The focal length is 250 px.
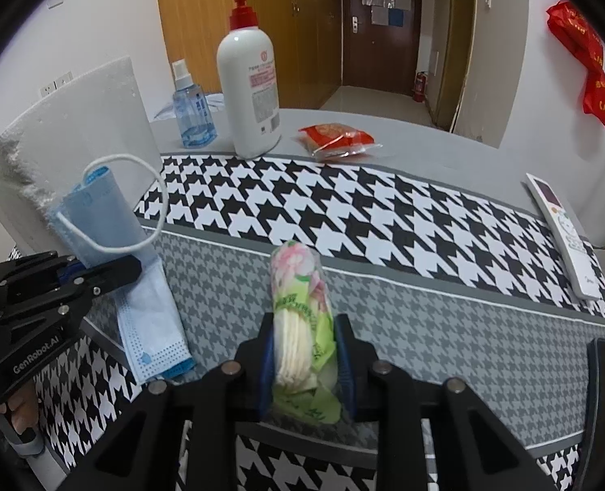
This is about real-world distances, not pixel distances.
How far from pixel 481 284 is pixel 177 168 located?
0.33m

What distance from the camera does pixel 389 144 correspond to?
0.27m

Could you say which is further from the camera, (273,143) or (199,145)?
(199,145)

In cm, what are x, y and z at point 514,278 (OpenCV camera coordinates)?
(17.1, 2.4, 14.5)

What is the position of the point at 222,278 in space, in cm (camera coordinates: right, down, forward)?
(-5.5, 2.2, 16.2)

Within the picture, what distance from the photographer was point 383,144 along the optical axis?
0.27 m

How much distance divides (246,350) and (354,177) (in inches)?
7.51

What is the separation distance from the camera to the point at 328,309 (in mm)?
101

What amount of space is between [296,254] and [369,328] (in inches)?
2.42

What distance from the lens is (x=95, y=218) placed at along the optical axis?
4.32 inches

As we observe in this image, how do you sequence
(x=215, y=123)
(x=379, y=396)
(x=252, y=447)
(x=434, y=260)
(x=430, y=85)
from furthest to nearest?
(x=430, y=85) → (x=215, y=123) → (x=434, y=260) → (x=252, y=447) → (x=379, y=396)

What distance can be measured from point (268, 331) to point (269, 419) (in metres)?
0.06

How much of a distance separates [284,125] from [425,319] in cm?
30.2

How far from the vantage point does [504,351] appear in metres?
0.11

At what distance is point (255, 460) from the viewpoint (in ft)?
0.29

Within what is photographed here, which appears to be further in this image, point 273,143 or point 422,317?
point 273,143

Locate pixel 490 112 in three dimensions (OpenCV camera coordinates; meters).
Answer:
(0.984, -0.719, 0.885)

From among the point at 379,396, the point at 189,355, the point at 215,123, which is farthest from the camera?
the point at 215,123

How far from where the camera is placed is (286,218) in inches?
7.73

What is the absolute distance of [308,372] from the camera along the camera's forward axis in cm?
7.8

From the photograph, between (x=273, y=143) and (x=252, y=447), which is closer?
(x=252, y=447)

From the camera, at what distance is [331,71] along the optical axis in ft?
7.96

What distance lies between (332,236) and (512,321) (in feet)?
0.50
